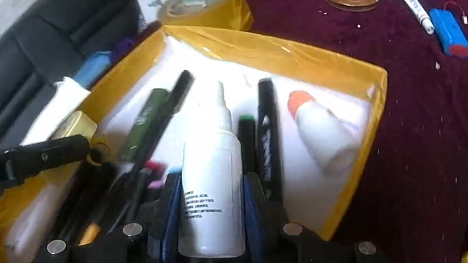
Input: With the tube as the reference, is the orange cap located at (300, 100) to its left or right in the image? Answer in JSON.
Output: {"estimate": "left"}
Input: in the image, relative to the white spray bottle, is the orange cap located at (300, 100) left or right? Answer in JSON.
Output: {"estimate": "right"}
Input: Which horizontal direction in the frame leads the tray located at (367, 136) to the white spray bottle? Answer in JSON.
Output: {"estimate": "left"}
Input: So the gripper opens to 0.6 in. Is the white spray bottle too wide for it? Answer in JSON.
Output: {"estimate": true}
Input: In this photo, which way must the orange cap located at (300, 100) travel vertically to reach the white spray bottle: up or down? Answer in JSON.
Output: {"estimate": "down"}
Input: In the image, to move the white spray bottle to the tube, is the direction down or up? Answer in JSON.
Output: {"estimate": "up"}
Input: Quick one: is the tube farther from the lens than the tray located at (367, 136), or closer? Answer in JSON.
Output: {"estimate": "farther"}
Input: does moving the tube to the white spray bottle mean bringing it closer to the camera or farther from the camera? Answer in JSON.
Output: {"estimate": "closer"}
